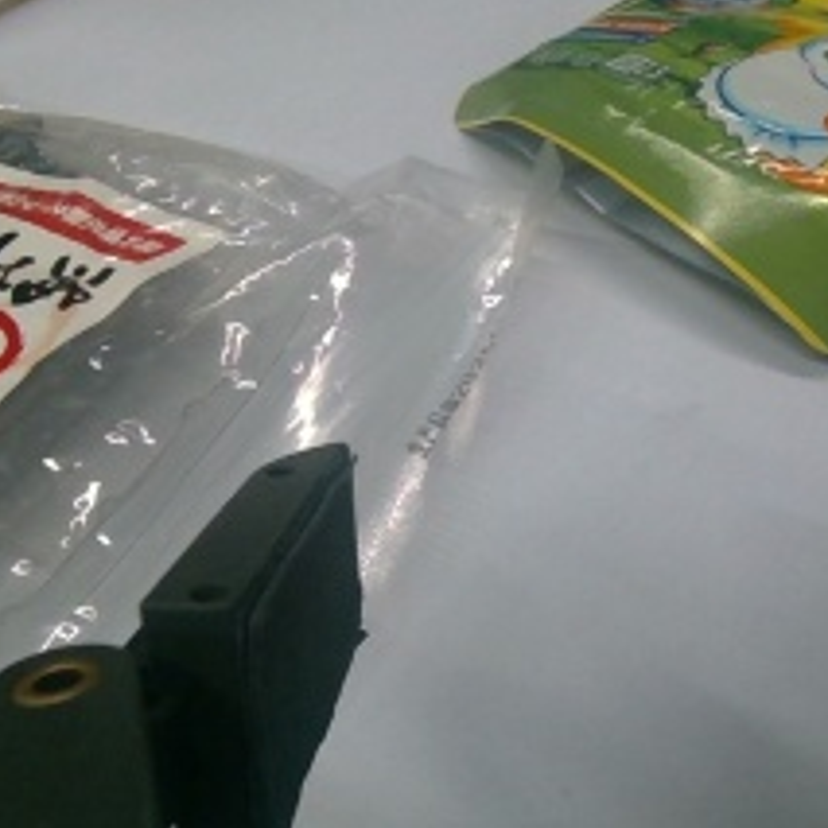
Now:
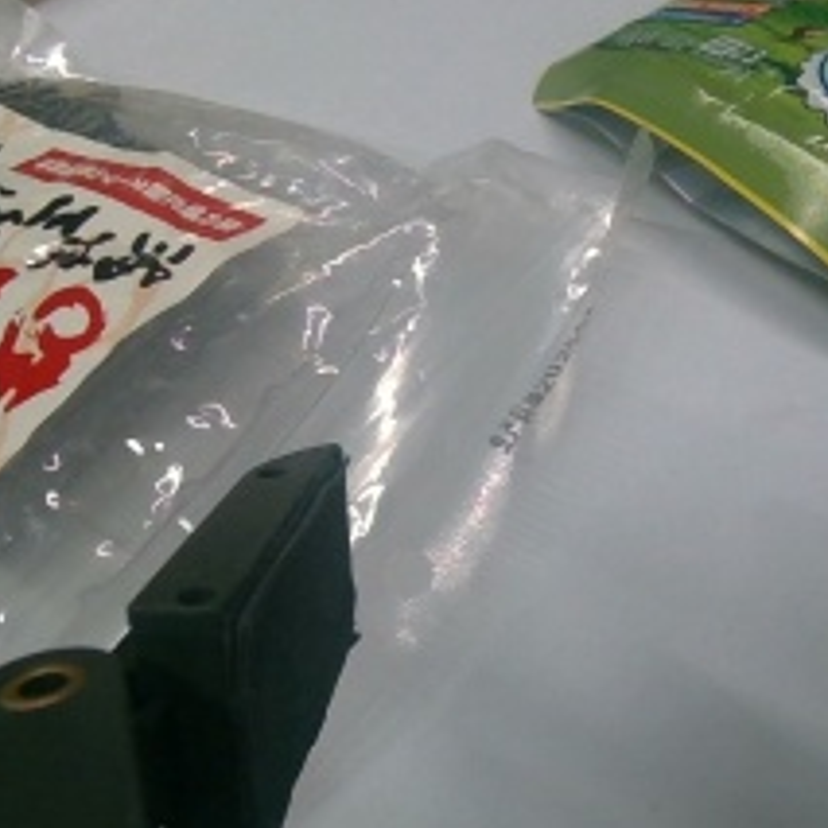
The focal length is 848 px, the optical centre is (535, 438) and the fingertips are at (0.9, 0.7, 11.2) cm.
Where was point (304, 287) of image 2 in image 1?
[223, 304]
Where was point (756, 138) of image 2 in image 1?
[659, 149]
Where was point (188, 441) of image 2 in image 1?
[106, 458]
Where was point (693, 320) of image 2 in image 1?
[604, 325]
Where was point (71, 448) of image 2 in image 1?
out of view
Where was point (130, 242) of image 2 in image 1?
[49, 266]
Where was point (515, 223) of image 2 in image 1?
[431, 237]
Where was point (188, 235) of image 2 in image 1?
[108, 257]
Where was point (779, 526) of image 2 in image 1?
[687, 521]
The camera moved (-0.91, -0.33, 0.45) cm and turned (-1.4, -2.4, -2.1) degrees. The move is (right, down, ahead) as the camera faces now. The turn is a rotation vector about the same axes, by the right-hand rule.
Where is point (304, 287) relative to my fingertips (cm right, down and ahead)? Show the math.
Same point in image 1: (223, 304)
Lens distortion: small
Without the rotation = (223, 304) rotated by (1.4, 2.4, 2.1) degrees = (267, 274)
Shift in x = 267 - 304 = -37 px
Pixels from centre = 267 - 535 = -268 px
Depth = (focal length × move right - pixels from centre × move ahead) / shift = (848 × (-0.91) - (-268) × 0.45) / (-37) = (-771.68 - (-120.6)) / (-37) = -651.08 / (-37) = 17.6 cm
Right of the camera = (x - centre x) × depth / focal length = (304 - 535) × 17.6 / 848 = -4.8 cm
Down from the camera = (y - centre y) × depth / focal length = (287 - 438) × 17.6 / 848 = -3.1 cm
Offset = (right, down, depth) - fingertips = (-4.8, -3.1, 17.6) - (0.9, 0.7, 11.2) = (-5.7, -3.8, 6.4) cm
Is that point where the fingertips would close? no
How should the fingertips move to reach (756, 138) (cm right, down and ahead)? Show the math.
Same point in image 1: (659, 149)
Lens distortion: small
Without the rotation = (659, 149) rotated by (1.4, 2.4, 2.1) degrees = (708, 129)
Shift in x = 708 - 756 = -48 px
Pixels from centre = 708 - 535 = 173 px
Depth = (focal length × move right - pixels from centre × move ahead) / shift = (848 × (-0.91) - 173 × 0.45) / (-48) = (-771.68 - 77.85) / (-48) = -849.53 / (-48) = 17.7 cm
Right of the camera = (x - centre x) × depth / focal length = (756 - 535) × 17.7 / 848 = 4.6 cm
Down from the camera = (y - centre y) × depth / focal length = (138 - 438) × 17.7 / 848 = -6.3 cm
Offset = (right, down, depth) - fingertips = (4.6, -6.3, 17.7) - (0.9, 0.7, 11.2) = (3.7, -7.0, 6.5) cm
Is that point where the fingertips would close? no
